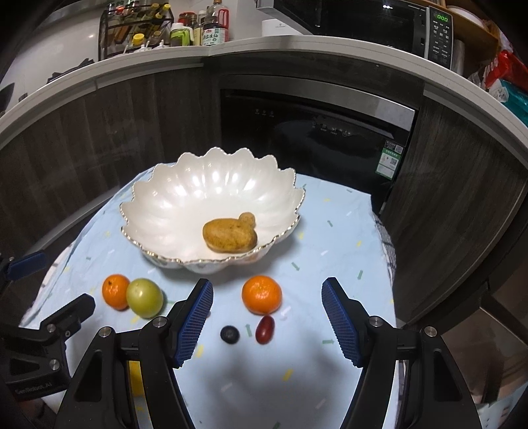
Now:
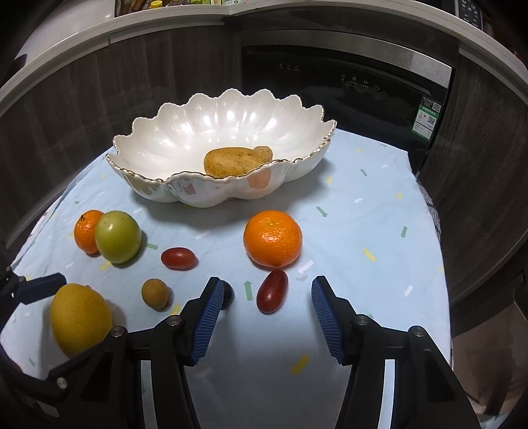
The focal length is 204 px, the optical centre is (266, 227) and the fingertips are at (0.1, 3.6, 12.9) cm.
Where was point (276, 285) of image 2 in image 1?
[267, 326]
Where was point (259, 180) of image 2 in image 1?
[251, 257]
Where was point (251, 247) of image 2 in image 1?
[248, 303]
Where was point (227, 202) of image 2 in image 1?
[226, 268]
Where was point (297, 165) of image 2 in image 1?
[277, 240]
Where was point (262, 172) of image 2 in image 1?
[253, 254]
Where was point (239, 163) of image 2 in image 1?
[231, 235]
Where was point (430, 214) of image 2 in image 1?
[385, 254]
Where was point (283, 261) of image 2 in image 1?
[270, 310]
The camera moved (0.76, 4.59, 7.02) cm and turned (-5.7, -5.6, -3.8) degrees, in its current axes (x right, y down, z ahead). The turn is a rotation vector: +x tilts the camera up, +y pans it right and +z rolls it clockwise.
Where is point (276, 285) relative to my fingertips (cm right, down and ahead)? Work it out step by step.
In image 1: (267, 326)
Lens distortion: too large to triangulate
Estimated depth: about 13.4 cm
Right of the camera = (x - centre x) * depth / focal length = (276 - 266) * 13.4 / 204 = 0.7 cm
Down from the camera = (y - centre y) * depth / focal length = (285 - 227) * 13.4 / 204 = 3.8 cm
From the fingertips = (right, down, depth) - fingertips = (0.7, 3.8, 13.4) - (0.1, 3.6, 12.9) = (0.6, 0.2, 0.5) cm
Between the fingers? yes
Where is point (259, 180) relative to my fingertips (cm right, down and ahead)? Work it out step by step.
In image 1: (251, 257)
Lens distortion: small
Corrected for the turn = (251, 257) rotated by (5.7, 5.6, 3.8) degrees = (270, 236)
Disparity in y = 236 - 180 = 56 px
Pixels from centre = 236 - 227 = 9 px
Depth = (focal length * move down - pixels from centre * move ahead) / disparity = (204 * 4.59 - 9 * 7.02) / 56 = (936.36 - 63.18) / 56 = 873.18 / 56 = 15.6 cm
Right of the camera = (x - centre x) * depth / focal length = (259 - 266) * 15.6 / 204 = -0.5 cm
Down from the camera = (y - centre y) * depth / focal length = (180 - 227) * 15.6 / 204 = -3.6 cm
From the fingertips = (right, down, depth) - fingertips = (-0.5, -3.6, 15.6) - (0.1, 3.6, 12.9) = (-0.6, -7.2, 2.7) cm
Between the fingers? no
